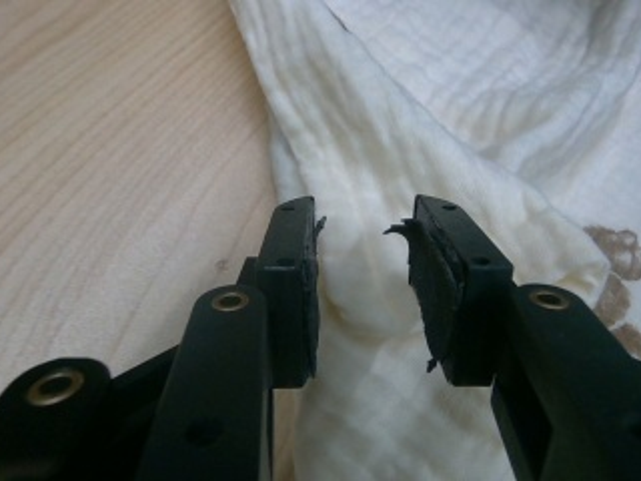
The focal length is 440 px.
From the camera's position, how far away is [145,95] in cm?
15.0

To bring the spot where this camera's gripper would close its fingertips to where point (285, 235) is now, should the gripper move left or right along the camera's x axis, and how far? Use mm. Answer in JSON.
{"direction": "left", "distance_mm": 21}

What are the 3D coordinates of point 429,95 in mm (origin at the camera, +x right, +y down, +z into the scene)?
(42, -56, 167)

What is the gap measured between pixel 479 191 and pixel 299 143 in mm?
53

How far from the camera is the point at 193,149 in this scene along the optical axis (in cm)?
14.4

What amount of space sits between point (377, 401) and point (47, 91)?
0.465 feet

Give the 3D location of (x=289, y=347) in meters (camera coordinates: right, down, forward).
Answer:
(-0.005, 0.019, 0.078)

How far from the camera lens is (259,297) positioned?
0.242 feet

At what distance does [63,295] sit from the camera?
12.0 centimetres

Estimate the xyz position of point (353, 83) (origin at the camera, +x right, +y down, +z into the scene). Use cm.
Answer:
(0.9, -4.4, 12.3)

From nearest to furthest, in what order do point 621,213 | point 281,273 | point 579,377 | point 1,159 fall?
point 579,377 → point 281,273 → point 1,159 → point 621,213

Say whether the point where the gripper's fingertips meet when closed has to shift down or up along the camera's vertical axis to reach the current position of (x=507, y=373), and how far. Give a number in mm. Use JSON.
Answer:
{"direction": "down", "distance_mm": 20}

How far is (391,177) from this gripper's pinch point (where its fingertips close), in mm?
21

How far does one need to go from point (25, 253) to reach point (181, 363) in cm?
8.9

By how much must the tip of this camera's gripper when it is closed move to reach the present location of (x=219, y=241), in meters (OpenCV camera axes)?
(-0.044, -0.002, 0.021)

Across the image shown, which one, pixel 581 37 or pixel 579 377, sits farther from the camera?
pixel 581 37

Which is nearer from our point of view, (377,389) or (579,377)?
(579,377)

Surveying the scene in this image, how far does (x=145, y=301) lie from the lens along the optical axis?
12.2 cm

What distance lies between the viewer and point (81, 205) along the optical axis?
0.429 feet

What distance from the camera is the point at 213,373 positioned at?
5.9 cm

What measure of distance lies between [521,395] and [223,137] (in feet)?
0.390

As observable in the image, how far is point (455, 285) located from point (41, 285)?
10.9 centimetres

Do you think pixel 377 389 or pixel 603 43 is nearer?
pixel 377 389

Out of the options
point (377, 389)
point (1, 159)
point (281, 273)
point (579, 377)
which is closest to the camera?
point (579, 377)

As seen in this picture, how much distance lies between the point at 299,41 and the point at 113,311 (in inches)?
3.99

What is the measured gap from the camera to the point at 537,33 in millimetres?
195

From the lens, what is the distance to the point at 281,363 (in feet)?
0.257
